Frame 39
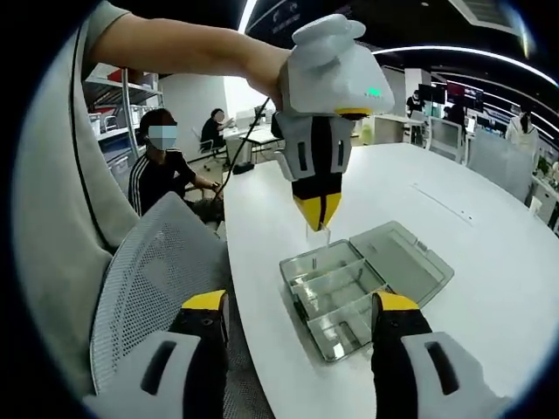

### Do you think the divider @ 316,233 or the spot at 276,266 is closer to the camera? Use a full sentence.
The nearer to the camera, of the divider @ 316,233 and the spot at 276,266, is the divider @ 316,233.

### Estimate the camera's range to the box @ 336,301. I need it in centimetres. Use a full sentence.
The distance from the camera to the box @ 336,301 comes out to 24.4cm.

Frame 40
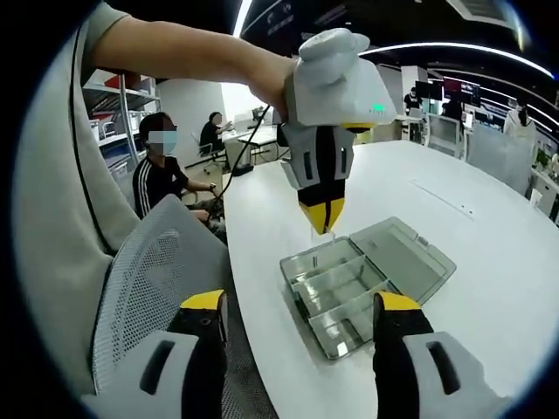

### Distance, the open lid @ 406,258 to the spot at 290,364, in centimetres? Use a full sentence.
The straight-line distance between the open lid @ 406,258 and the spot at 290,364 is 24.3cm.

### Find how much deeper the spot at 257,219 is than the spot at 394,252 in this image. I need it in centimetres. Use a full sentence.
The spot at 257,219 is farther from the camera than the spot at 394,252 by 17.1cm.

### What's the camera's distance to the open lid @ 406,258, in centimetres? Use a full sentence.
The range from the camera to the open lid @ 406,258 is 26.5cm.

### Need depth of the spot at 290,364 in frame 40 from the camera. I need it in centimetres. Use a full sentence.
In camera coordinates, the spot at 290,364 in frame 40 has a depth of 16.9cm.

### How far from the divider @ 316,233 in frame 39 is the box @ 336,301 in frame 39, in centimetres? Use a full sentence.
Measured in 3D, the distance from the box @ 336,301 in frame 39 to the divider @ 316,233 in frame 39 is 11.6cm.

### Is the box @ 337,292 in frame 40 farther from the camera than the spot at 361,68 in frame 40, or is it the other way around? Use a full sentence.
Of the box @ 337,292 in frame 40 and the spot at 361,68 in frame 40, the one sitting further away is the box @ 337,292 in frame 40.

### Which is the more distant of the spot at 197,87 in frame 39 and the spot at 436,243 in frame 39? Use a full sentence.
Out of the spot at 197,87 in frame 39 and the spot at 436,243 in frame 39, the one further from the camera is the spot at 197,87 in frame 39.

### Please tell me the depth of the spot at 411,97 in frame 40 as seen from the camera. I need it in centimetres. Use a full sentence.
As far as I can tell, the spot at 411,97 in frame 40 is 279.0cm from the camera.

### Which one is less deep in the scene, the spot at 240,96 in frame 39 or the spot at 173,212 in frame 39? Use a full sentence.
From the camera's viewpoint, the closer of the spot at 240,96 in frame 39 and the spot at 173,212 in frame 39 is the spot at 173,212 in frame 39.

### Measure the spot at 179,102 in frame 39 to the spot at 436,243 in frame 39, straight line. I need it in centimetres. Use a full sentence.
The segment joining the spot at 179,102 in frame 39 and the spot at 436,243 in frame 39 has a length of 462.7cm.

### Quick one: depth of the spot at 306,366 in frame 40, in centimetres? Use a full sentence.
The camera sees the spot at 306,366 in frame 40 at a depth of 16.5cm.

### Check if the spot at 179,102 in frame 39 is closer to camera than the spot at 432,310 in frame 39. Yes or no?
no

